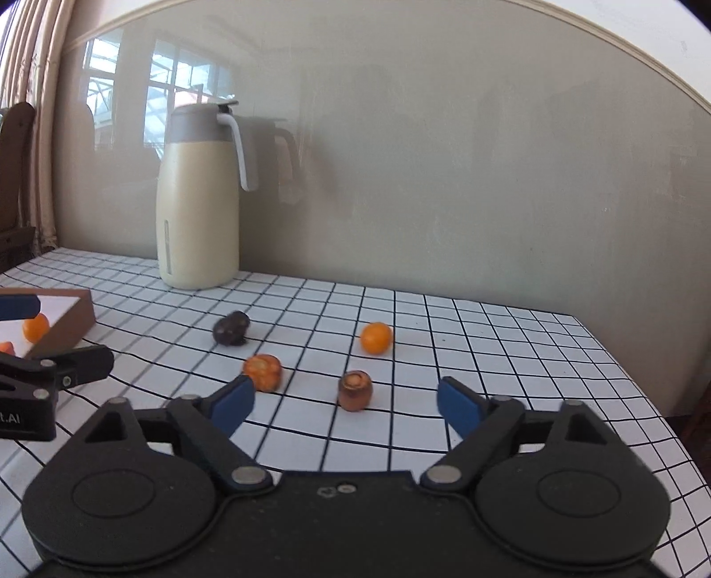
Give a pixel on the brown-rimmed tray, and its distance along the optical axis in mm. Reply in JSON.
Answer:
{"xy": [73, 318], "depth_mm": 277}

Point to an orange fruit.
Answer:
[36,328]

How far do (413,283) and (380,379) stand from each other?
0.875 feet

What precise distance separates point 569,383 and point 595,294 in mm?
303

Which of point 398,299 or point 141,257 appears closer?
point 398,299

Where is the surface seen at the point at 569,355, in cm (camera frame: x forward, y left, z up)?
(37.2, -29.9, -7.2)

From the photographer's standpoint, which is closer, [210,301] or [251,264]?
[210,301]

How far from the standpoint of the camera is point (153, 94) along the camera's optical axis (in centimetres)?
46.8

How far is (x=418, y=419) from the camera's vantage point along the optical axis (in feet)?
0.857

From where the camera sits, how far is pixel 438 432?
0.249 metres

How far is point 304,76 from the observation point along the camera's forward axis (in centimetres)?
44.0

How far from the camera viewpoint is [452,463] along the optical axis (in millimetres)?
61

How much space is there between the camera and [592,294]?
0.502 m

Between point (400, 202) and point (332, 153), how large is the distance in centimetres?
13.2

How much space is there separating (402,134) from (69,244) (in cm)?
82.2

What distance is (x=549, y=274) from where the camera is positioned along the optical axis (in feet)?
1.651

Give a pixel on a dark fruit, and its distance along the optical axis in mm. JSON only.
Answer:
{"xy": [230, 328], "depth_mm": 324}

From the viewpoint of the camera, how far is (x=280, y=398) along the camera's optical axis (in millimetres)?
271

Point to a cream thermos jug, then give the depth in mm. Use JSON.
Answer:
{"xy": [200, 200], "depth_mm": 405}

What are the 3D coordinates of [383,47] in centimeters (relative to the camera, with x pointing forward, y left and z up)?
(40.6, -5.5, 39.9)

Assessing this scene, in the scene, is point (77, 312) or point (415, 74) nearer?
point (77, 312)
